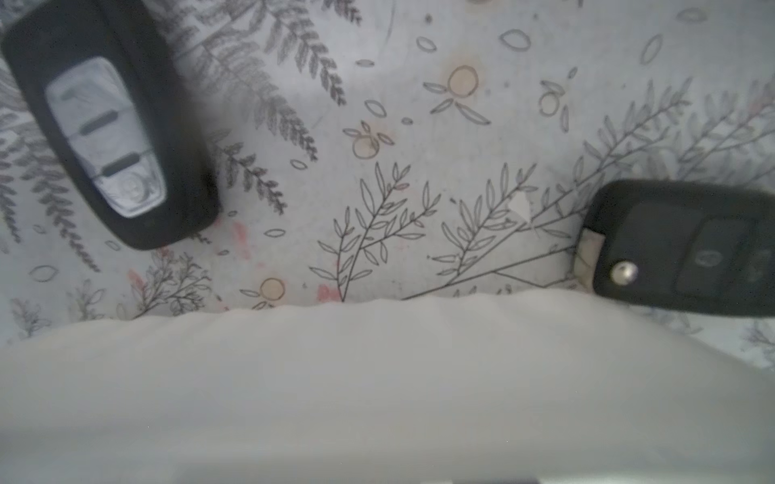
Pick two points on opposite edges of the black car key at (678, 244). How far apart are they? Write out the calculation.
True size ≈ 3.3 cm
Edge pixels: (672, 309), (684, 182)
Size in pixels = √((684 − 672)² + (309 − 182)²) = 128 px
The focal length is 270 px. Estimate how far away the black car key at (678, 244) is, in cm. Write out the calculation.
Distance = focal length × true size / size in pixels = 270 × 3.3 / 128 = 7.0 cm
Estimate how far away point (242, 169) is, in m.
0.088
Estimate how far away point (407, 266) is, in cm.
9.3
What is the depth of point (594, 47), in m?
0.078
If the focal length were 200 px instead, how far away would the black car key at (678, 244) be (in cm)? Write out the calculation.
Distance = focal length × true size / size in pixels = 200 × 3.3 / 128 = 5.2 cm
